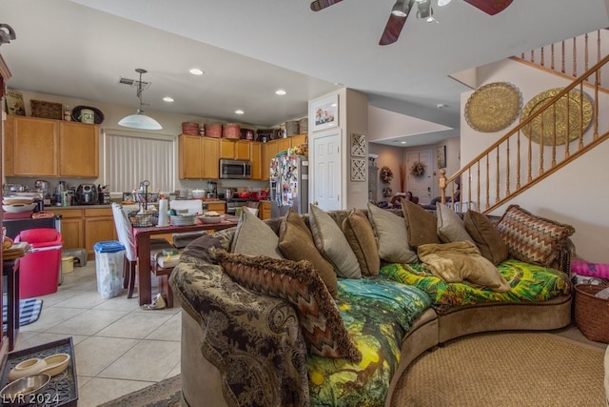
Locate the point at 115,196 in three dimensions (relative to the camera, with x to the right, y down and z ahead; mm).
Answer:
(-3479, -123, 5465)

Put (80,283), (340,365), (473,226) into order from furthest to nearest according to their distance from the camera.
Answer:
(80,283) > (473,226) > (340,365)

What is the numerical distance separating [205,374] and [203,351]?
6.3 inches

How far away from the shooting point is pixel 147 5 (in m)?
2.25

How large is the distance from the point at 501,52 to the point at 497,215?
1868 millimetres

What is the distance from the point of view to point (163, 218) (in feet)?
9.98

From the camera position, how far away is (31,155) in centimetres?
454

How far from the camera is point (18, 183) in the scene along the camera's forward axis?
4703 millimetres

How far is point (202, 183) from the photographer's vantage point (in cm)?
647

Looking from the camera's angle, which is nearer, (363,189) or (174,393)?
(174,393)

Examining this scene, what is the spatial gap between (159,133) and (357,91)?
13.0ft

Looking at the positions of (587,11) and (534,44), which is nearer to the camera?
(587,11)

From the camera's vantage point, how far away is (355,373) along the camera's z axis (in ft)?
3.59

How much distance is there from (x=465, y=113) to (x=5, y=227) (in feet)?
20.0

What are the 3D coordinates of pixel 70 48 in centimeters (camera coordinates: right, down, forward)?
(-254, -169, 323)

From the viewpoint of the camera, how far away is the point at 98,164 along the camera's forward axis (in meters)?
5.17

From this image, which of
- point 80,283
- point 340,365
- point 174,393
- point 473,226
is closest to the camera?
point 340,365

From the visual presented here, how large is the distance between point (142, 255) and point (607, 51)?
20.7ft

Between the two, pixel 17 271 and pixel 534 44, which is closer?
pixel 17 271

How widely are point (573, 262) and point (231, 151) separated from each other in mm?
5777

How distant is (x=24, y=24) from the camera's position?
109 inches

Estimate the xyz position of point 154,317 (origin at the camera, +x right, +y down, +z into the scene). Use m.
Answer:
(-1.32, 1.01, 2.62)

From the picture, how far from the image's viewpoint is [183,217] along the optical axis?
10.1ft
